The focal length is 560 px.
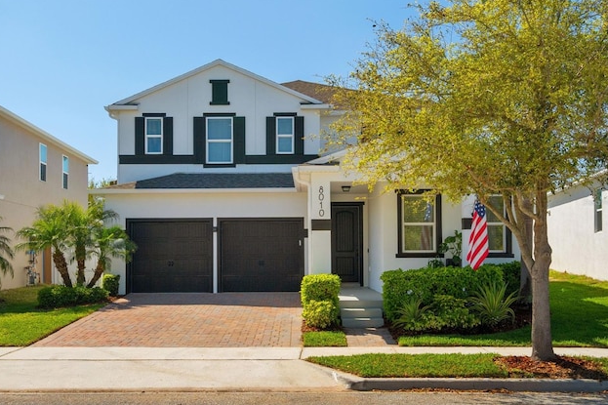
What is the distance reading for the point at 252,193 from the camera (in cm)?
1666

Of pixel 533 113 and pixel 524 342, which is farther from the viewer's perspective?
pixel 524 342

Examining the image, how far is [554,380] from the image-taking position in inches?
308

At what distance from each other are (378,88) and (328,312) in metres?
4.94

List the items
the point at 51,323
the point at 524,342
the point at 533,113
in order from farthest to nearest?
the point at 51,323 > the point at 524,342 > the point at 533,113

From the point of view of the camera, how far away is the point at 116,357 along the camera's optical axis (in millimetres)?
9440

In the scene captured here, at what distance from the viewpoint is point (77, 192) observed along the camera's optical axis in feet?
82.9

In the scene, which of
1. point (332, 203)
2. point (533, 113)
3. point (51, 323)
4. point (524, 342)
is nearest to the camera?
point (533, 113)

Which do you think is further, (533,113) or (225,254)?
(225,254)

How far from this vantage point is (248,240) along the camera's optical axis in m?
16.8

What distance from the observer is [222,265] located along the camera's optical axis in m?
16.7

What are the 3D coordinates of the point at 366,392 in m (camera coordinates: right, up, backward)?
(0.86, -2.61, -7.64)

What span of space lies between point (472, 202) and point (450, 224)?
836 mm

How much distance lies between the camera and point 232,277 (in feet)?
54.9

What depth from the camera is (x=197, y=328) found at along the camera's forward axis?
11.7 m

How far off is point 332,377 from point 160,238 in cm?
984

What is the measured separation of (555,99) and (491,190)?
1.71 metres

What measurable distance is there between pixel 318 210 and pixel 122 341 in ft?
17.1

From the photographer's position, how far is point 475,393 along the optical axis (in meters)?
7.62

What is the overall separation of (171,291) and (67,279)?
9.71 feet

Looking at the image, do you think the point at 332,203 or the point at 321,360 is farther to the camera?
the point at 332,203

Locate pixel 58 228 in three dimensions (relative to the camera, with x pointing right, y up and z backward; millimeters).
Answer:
(-6572, -704, -14885)

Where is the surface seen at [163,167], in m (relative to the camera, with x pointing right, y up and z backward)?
(-4.73, 1.18, -18.73)
